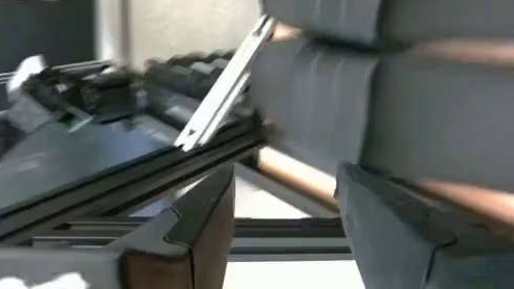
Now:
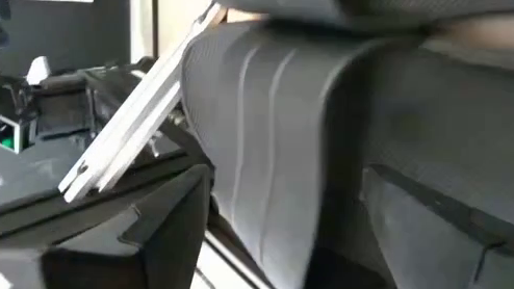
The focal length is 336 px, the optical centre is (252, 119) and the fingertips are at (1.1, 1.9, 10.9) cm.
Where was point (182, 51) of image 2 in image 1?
[249, 54]
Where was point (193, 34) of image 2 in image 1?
[254, 43]
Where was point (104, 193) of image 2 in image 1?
[201, 148]
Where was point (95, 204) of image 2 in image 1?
[194, 156]
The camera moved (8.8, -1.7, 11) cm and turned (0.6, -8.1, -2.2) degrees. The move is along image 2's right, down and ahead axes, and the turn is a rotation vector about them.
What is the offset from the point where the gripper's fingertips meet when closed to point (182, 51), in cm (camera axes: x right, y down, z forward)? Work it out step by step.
Same point in image 1: (249, 54)
Lens distortion: small
Without the rotation = (249, 54) rotated by (-0.6, 8.1, 2.2) degrees = (299, 58)
Parallax in x = 299 - 182 = 117 px
Pixels from centre = 299 - 252 = 47 px
Depth = (focal length · move right - pixels from centre · move ahead) / parallax = (336 · 8.8 - 47 · 11) / 117 = (2956.8 - 517) / 117 = 2439.8 / 117 = 20.9 cm
Right of the camera = (x - centre x) · depth / focal length = (182 - 252) · 20.9 / 336 = -4.4 cm
Down from the camera = (y - centre y) · depth / focal length = (51 - 119) · 20.9 / 336 = -4.2 cm
Offset = (right, down, depth) - fingertips = (-4.4, -4.2, 20.9) - (1.1, 1.9, 10.9) = (-5.5, -6.1, 10.0) cm
Between the fingers? no
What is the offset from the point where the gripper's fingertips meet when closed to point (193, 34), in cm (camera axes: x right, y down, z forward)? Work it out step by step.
Same point in image 1: (254, 43)
Lens distortion: small
Without the rotation = (254, 43) rotated by (-0.6, 8.1, 2.2) degrees = (305, 47)
Parallax in x = 305 - 193 = 112 px
Pixels from centre = 305 - 252 = 53 px
Depth = (focal length · move right - pixels from centre · move ahead) / parallax = (336 · 8.8 - 53 · 11) / 112 = (2956.8 - 583) / 112 = 2373.8 / 112 = 21.2 cm
Right of the camera = (x - centre x) · depth / focal length = (193 - 252) · 21.2 / 336 = -3.7 cm
Down from the camera = (y - centre y) · depth / focal length = (34 - 119) · 21.2 / 336 = -5.4 cm
Offset = (right, down, depth) - fingertips = (-3.7, -5.4, 21.2) - (1.1, 1.9, 10.9) = (-4.8, -7.3, 10.3) cm
Between the fingers? no
